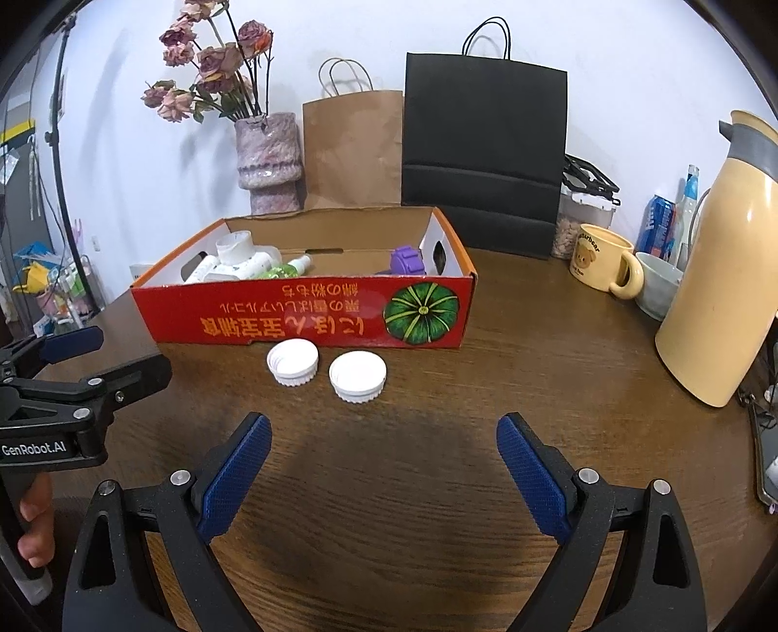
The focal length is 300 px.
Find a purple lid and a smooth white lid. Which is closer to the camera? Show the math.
Purple lid: at (406, 259), depth ≈ 28.2 cm
Smooth white lid: at (358, 374), depth ≈ 20.8 cm
Comparison: 20.8 < 28.2
Closer: smooth white lid
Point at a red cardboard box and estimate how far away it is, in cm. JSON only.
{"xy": [341, 304], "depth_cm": 22.4}
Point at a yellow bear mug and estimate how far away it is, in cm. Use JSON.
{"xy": [603, 262], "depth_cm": 32.9}
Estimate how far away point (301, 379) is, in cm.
21.6
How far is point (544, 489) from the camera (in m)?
0.068
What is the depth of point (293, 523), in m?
0.133
